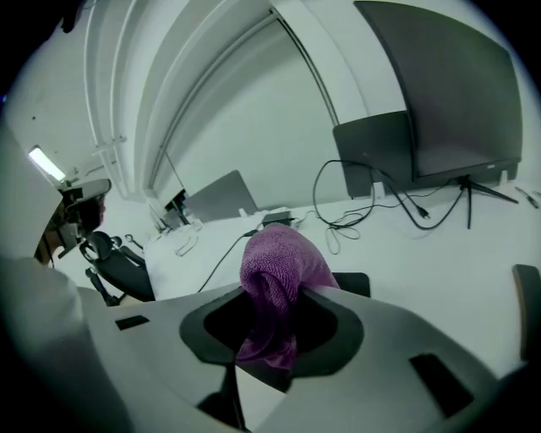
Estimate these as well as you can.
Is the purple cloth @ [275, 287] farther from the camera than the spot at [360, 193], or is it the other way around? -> the spot at [360, 193]
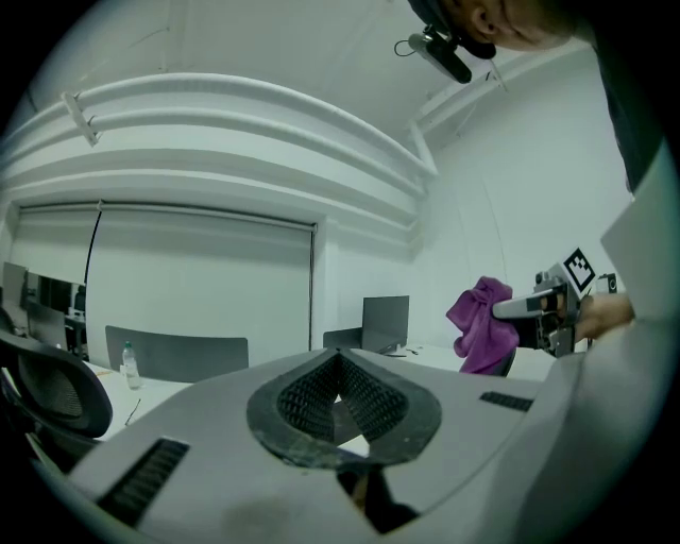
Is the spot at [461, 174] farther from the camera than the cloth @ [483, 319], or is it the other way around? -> the spot at [461, 174]
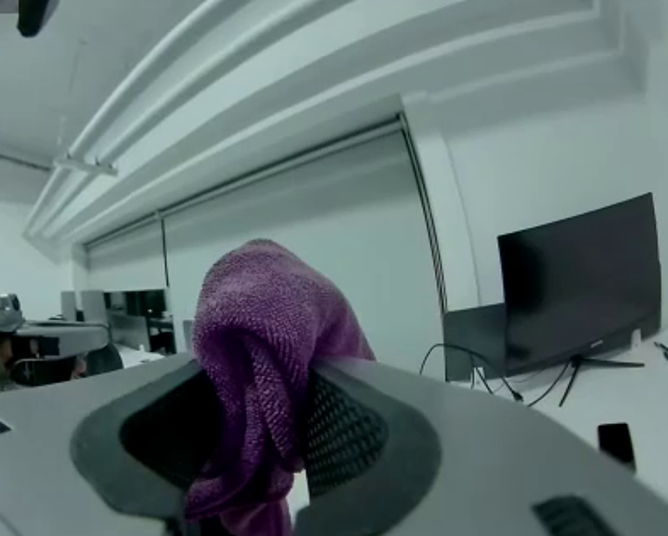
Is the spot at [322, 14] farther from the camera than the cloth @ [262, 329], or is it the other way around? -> the spot at [322, 14]
